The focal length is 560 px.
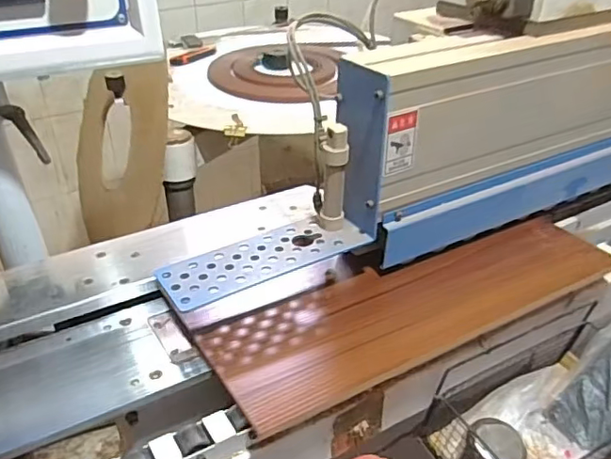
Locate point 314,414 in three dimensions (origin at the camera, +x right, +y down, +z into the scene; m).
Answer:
(0.009, 0.176, 0.522)

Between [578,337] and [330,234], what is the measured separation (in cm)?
37.3

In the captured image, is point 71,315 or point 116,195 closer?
point 71,315

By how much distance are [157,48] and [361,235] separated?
306 mm

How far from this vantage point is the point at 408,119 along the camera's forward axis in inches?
22.55

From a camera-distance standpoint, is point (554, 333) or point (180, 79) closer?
point (554, 333)

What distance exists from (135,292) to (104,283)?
3.7cm

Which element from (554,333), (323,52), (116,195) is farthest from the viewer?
(323,52)

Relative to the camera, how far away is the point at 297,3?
2.527 m

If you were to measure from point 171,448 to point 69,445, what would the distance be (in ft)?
4.116

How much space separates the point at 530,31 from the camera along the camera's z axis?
0.658 metres

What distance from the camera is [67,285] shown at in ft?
1.966

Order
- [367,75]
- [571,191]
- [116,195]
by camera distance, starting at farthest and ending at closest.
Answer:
[116,195]
[571,191]
[367,75]

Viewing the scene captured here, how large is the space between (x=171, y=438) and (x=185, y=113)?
0.817 metres

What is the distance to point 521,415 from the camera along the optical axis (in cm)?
66.6

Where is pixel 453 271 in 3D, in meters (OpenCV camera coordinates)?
(0.176, 0.051, 0.677)

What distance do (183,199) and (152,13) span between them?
0.612 m

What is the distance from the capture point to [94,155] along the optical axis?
4.538 ft

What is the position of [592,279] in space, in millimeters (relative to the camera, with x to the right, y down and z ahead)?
(348, 63, 696)

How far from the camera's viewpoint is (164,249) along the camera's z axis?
68.9cm

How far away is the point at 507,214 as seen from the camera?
74.4 centimetres

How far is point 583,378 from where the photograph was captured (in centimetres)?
69.2

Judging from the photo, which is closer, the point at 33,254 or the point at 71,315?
the point at 71,315
